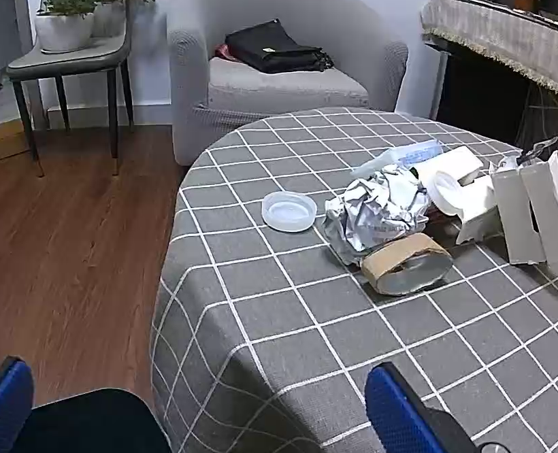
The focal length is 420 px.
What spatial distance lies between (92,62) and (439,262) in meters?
1.255

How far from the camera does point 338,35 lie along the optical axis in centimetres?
132.4

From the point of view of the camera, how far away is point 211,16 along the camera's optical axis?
131.4 centimetres

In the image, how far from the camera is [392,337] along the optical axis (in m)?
0.224

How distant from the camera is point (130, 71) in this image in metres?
1.627

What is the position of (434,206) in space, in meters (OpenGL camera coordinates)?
(0.109, 0.014, -0.277)

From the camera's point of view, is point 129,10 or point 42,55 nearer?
point 42,55

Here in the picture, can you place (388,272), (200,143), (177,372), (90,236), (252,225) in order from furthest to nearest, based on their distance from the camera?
(200,143), (90,236), (252,225), (177,372), (388,272)

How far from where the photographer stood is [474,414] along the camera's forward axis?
7.23 inches

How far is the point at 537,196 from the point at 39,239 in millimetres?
1178

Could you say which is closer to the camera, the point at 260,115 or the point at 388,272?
the point at 388,272

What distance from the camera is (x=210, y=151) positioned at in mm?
390

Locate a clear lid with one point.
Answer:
(289, 210)

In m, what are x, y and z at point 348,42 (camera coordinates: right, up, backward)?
(0.248, 0.601, -1.279)

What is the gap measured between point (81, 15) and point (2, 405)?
1.452 metres

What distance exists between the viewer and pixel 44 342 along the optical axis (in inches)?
30.31

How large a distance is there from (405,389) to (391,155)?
23.2cm

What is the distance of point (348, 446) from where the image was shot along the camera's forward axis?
0.170 metres
